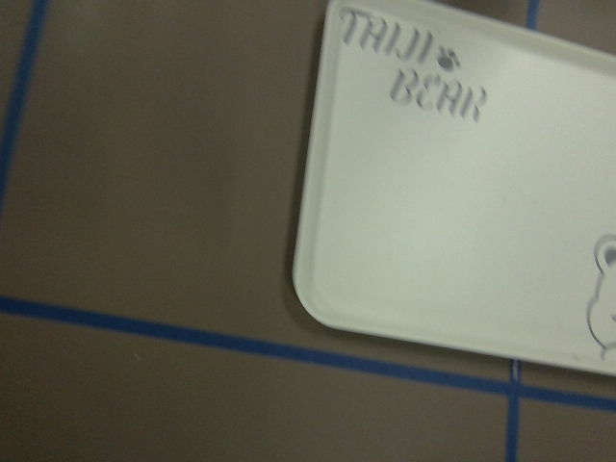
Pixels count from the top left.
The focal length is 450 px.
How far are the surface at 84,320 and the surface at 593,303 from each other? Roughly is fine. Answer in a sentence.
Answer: I get 40 centimetres.
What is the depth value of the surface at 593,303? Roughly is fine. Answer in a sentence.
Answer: Its depth is about 37 centimetres.
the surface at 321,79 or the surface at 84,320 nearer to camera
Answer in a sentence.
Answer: Pretty sure it's the surface at 84,320.
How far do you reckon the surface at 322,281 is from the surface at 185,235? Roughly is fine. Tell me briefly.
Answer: Best guess: 11 centimetres.
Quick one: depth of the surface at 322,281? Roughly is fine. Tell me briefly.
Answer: Close to 33 centimetres.
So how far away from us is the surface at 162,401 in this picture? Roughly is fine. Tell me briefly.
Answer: Approximately 31 centimetres.
